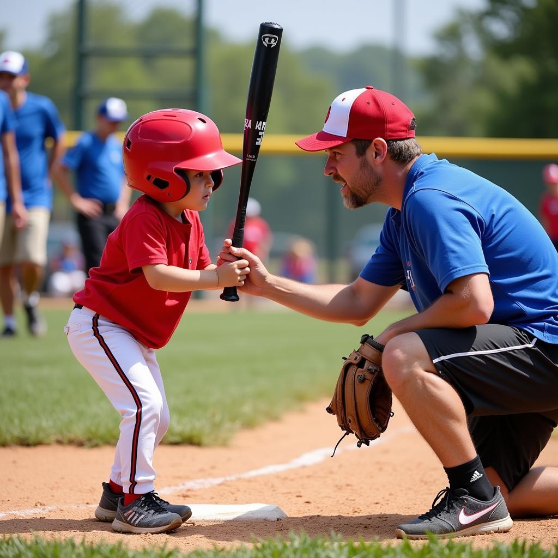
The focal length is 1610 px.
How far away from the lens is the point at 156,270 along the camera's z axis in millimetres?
6340

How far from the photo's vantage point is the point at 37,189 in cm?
1619

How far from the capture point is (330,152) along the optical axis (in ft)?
22.6

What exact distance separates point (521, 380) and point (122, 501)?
1.69 meters

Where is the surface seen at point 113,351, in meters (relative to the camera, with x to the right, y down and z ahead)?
(-0.68, 0.30, 6.59)

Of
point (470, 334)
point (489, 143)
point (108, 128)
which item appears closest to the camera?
point (470, 334)

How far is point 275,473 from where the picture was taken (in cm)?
891

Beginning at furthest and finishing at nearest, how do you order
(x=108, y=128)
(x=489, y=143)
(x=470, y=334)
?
(x=489, y=143), (x=108, y=128), (x=470, y=334)

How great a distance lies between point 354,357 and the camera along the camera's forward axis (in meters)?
6.85

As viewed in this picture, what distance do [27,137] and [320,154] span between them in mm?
18386

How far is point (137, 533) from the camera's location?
6.30 meters

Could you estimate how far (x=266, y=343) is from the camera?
19.2 metres

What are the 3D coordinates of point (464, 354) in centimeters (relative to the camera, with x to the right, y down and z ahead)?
(70, 29, 611)

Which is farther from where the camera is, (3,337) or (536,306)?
(3,337)

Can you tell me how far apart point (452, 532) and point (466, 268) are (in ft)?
3.25

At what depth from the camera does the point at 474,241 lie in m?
5.95

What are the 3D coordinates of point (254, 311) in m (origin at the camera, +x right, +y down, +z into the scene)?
(-0.46, 0.62, 30.34)

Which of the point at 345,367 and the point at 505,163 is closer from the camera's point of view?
the point at 345,367

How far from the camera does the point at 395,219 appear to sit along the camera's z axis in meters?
7.00

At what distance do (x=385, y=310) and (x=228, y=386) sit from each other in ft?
60.0

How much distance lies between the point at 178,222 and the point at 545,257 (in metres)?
1.55

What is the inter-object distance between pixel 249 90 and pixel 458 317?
2.23m

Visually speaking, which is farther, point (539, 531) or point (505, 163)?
point (505, 163)
